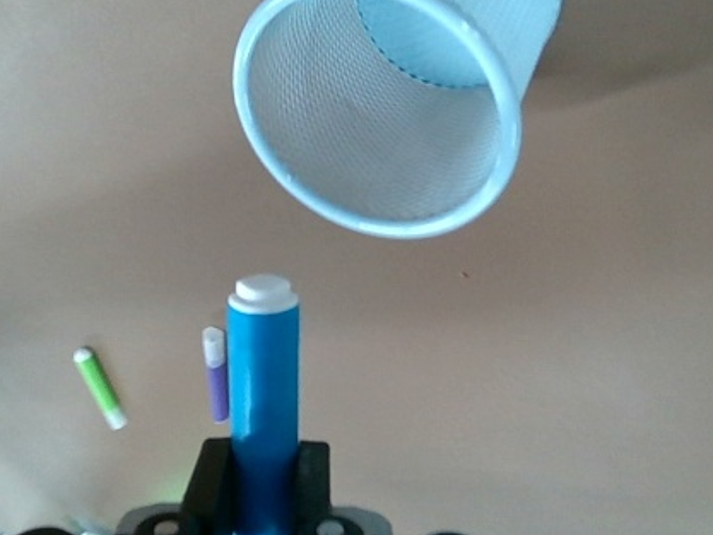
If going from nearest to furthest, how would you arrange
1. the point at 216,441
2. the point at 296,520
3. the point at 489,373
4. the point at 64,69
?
1. the point at 296,520
2. the point at 216,441
3. the point at 64,69
4. the point at 489,373

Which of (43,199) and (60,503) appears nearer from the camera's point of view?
(43,199)

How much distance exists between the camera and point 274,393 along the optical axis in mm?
141

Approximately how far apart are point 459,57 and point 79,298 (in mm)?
427

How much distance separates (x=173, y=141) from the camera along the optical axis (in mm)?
377

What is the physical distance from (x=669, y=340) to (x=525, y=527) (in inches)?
10.02

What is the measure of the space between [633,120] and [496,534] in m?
0.404

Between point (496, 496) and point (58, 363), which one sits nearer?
point (496, 496)

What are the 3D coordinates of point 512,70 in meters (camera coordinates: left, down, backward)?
(-0.041, -0.053, -0.177)

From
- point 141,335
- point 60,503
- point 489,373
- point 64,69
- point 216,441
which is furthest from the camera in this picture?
point 60,503

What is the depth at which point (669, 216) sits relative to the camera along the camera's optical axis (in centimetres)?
29.0

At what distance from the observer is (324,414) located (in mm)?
533

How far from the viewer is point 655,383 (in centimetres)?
36.5

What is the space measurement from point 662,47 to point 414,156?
0.097 metres

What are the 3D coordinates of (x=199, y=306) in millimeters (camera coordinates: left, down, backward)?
(119, 30, -495)

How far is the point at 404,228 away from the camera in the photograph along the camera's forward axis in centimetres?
22.4

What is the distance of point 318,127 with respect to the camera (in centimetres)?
23.6

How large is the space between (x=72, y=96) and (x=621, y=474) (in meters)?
0.414

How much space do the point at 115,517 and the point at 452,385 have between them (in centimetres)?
83.1

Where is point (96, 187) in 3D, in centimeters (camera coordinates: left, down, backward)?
(17.8, -5.5, -44.0)

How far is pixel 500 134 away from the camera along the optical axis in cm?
18.5

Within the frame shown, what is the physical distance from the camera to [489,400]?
435mm

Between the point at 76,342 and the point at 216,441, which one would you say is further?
the point at 76,342
